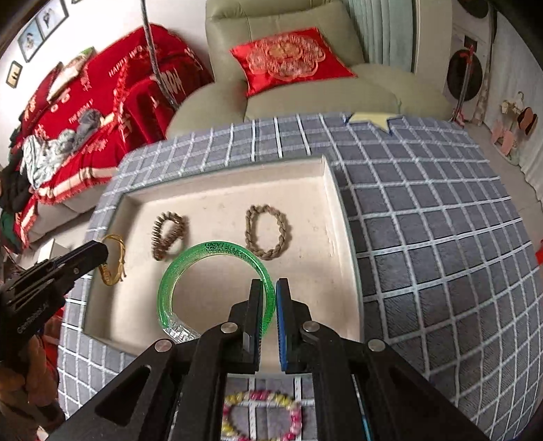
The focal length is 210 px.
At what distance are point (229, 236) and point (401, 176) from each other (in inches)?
8.91

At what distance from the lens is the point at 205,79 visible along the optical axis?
1137 millimetres

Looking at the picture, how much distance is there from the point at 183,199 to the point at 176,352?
23.8 centimetres

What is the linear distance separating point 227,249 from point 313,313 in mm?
93

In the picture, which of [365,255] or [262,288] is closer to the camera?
[262,288]

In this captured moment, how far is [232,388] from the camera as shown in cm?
14.0

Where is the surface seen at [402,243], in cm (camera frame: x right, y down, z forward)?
(13.5, 2.2, 18.9)

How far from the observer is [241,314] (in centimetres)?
8.7

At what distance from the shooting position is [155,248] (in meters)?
0.217

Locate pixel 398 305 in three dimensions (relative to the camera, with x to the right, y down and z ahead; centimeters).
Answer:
(11.5, 7.5, 15.7)

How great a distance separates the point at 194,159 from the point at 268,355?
30.1 cm

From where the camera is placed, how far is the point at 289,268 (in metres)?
0.194

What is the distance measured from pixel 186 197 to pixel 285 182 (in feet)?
0.432

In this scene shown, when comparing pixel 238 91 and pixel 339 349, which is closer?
pixel 339 349

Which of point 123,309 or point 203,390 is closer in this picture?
point 203,390

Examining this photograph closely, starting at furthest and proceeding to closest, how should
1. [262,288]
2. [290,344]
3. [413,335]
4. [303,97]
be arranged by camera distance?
1. [303,97]
2. [413,335]
3. [262,288]
4. [290,344]

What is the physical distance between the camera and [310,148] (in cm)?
28.8

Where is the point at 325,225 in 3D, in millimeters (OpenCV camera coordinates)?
(55, 5, 215)

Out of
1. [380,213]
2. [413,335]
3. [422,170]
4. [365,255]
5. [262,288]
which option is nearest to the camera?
[262,288]

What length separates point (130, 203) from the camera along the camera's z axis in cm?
27.2

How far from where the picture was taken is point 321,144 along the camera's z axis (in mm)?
290

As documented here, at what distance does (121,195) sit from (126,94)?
26.56 inches

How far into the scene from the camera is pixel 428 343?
130mm
